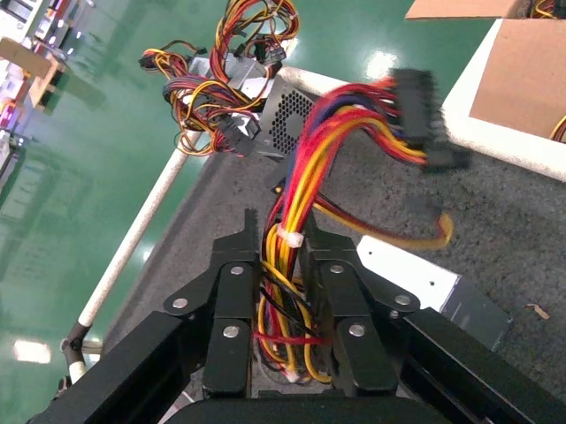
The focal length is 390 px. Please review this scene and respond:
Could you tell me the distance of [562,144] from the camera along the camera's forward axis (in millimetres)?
328

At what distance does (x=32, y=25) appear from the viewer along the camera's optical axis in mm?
5927

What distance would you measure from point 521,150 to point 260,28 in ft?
1.301

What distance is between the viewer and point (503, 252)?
15.57 inches

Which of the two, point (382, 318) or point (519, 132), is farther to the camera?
point (519, 132)

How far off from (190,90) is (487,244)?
0.376m

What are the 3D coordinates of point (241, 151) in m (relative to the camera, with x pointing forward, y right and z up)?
(0.474, -0.052, 0.075)

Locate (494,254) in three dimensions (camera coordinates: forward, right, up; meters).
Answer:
(0.400, 0.211, -0.043)

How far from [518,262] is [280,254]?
1.074 feet

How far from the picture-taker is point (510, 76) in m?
0.402

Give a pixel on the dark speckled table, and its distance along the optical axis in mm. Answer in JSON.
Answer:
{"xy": [550, 238], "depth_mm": 374}

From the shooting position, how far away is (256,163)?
0.683 m

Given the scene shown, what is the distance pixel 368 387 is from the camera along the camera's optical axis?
0.083 metres

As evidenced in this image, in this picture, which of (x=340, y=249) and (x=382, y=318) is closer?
(x=382, y=318)

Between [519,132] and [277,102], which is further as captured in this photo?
[277,102]

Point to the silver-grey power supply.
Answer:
[430,288]

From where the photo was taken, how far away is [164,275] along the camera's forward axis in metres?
0.759

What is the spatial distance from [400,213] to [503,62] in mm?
190

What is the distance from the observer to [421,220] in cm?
46.3
